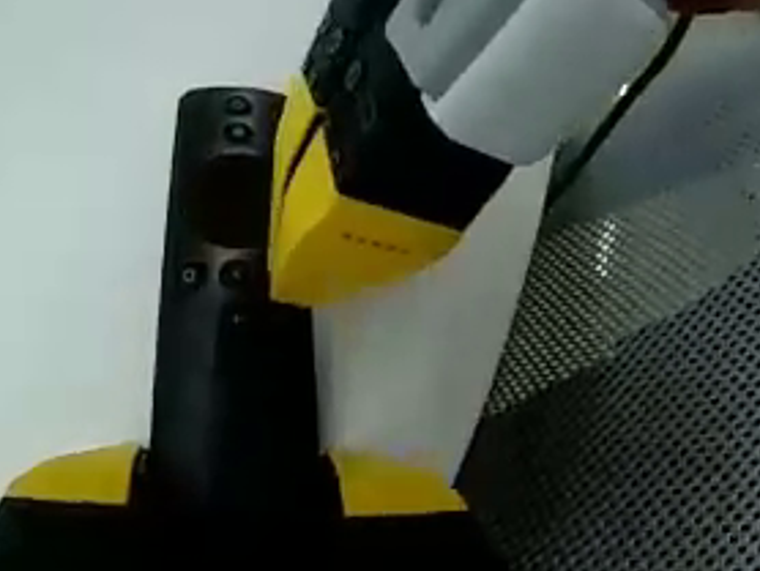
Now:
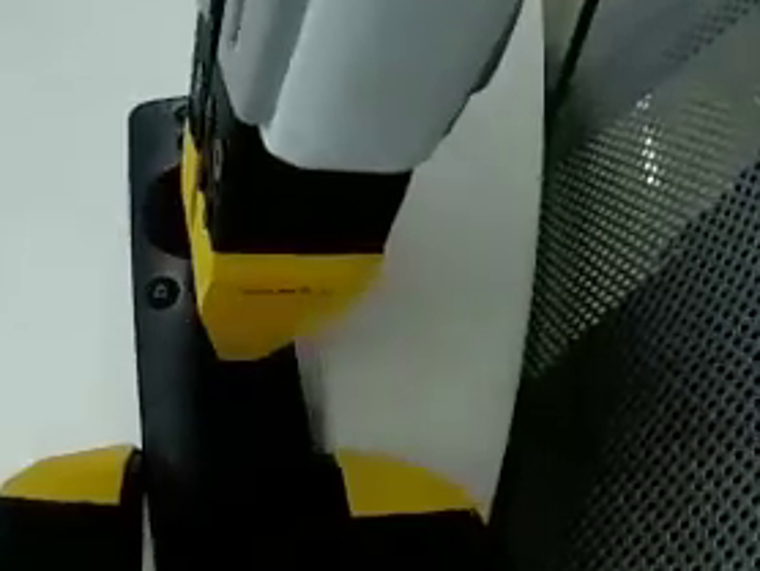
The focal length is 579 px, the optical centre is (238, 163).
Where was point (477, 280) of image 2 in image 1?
[468, 320]
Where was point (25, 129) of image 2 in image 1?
[71, 69]
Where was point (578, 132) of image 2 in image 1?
[578, 210]
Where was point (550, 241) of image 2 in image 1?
[535, 302]
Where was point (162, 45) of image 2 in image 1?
[219, 23]
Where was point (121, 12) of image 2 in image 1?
out of view
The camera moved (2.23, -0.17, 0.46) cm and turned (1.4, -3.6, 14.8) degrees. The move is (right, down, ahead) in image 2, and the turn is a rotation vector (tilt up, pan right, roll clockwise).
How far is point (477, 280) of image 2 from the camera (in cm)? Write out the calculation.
Match in image 1: (468, 320)
Lens distortion: too large to triangulate
Depth ≈ 14.8 cm
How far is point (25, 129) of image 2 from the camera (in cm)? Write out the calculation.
Match in image 1: (71, 69)
Lens distortion: too large to triangulate
Depth ≈ 19.0 cm
